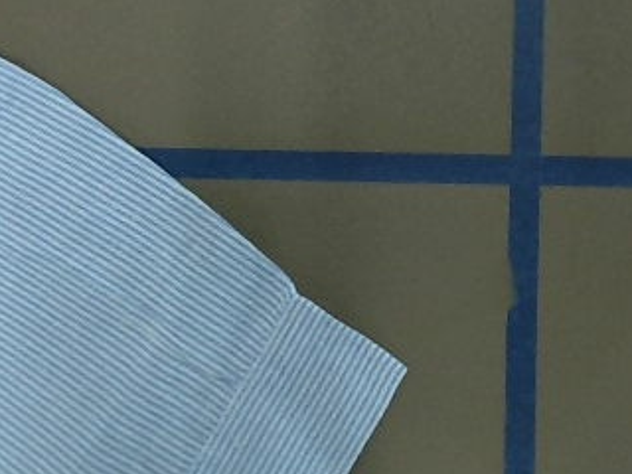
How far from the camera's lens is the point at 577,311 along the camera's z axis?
29.3cm

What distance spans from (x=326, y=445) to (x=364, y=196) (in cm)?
8.2

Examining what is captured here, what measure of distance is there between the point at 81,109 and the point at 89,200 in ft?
0.100

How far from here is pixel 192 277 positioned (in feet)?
0.987

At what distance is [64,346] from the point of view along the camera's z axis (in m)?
0.307

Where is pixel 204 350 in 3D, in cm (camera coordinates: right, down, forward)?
(-3.6, 3.7, 30.1)

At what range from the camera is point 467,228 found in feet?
0.979

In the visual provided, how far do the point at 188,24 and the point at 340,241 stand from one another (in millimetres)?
90

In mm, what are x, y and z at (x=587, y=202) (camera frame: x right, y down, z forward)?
(89, -11, 294)

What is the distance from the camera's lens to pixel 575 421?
0.291 metres

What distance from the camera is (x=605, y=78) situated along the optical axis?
296 millimetres

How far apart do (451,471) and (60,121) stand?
0.567 feet

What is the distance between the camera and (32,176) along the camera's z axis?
309 mm

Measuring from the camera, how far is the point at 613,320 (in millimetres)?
292

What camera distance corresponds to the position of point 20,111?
1.022 feet

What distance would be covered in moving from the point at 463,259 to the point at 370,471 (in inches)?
2.98

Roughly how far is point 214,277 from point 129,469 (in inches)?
2.66

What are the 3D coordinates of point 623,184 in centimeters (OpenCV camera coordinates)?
(10.1, -1.7, 29.4)
